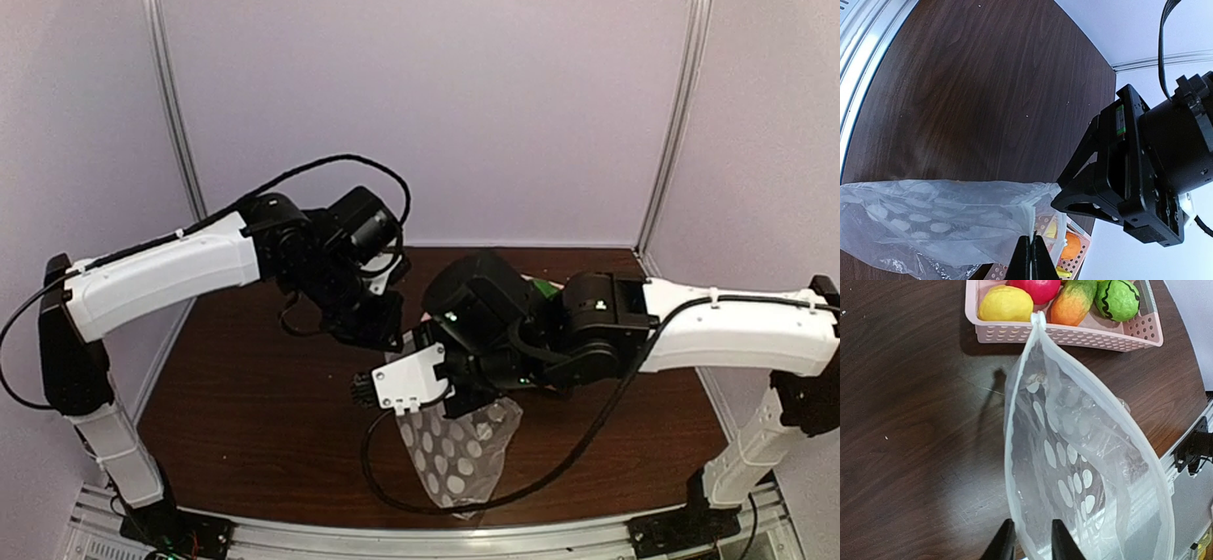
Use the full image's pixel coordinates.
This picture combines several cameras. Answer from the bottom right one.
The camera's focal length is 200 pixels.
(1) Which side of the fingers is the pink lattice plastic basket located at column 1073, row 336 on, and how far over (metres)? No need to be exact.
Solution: 0.05 to the right
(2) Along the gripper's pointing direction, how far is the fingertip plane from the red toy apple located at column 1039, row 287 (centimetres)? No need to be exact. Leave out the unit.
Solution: 21
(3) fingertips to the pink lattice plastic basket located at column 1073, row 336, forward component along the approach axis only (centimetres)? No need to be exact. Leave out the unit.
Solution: 20
